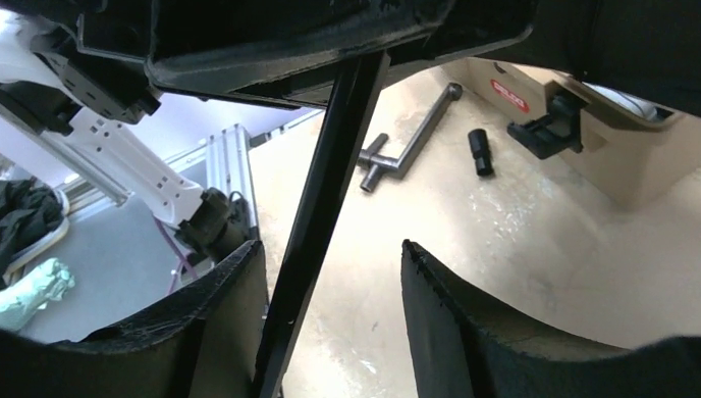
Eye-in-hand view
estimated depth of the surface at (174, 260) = 75.6 cm
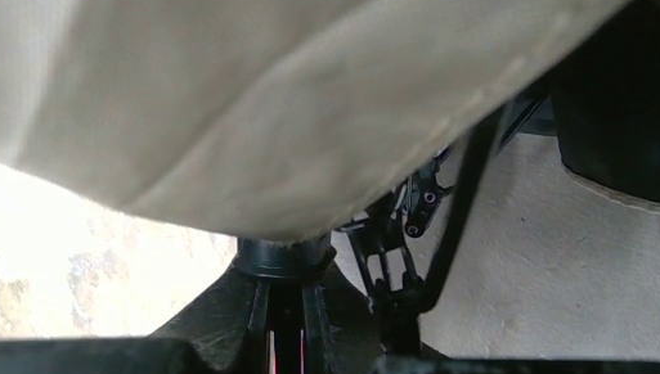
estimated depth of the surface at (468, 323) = 16.5 cm
